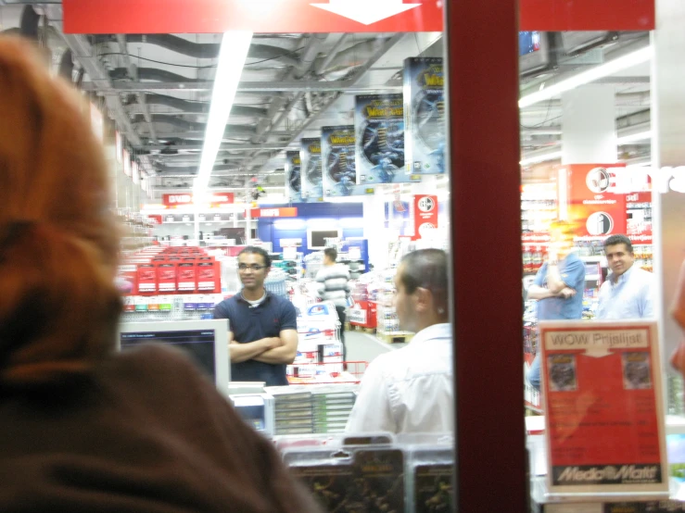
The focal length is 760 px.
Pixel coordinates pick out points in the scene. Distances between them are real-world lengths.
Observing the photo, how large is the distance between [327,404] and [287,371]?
12.7 feet

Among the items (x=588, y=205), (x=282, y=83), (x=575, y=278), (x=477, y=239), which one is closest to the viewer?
(x=477, y=239)

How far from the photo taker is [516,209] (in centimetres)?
201

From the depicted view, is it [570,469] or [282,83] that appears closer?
[570,469]

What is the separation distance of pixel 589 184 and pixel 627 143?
6.53 meters

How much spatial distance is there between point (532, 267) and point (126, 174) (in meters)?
11.6

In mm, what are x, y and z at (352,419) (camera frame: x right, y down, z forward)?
(36, 585, 2730)

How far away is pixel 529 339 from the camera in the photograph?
2.93 m

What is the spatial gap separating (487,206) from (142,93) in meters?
12.4

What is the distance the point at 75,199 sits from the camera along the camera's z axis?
75 cm

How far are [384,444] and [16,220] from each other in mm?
1553

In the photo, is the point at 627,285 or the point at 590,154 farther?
the point at 590,154

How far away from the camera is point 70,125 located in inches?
29.9

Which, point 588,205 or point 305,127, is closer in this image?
point 588,205

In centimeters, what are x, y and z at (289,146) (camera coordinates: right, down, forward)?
(-140, -292, 2028)

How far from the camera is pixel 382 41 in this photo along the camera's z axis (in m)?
10.0

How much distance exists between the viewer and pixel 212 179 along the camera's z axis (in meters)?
31.0

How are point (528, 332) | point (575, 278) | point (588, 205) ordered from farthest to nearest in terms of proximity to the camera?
1. point (588, 205)
2. point (575, 278)
3. point (528, 332)

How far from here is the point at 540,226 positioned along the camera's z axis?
11.5ft

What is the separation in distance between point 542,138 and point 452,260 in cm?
182

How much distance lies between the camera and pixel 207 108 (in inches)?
575

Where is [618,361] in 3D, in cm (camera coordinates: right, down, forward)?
(80, 31, 222)

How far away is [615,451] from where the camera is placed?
2.18 metres
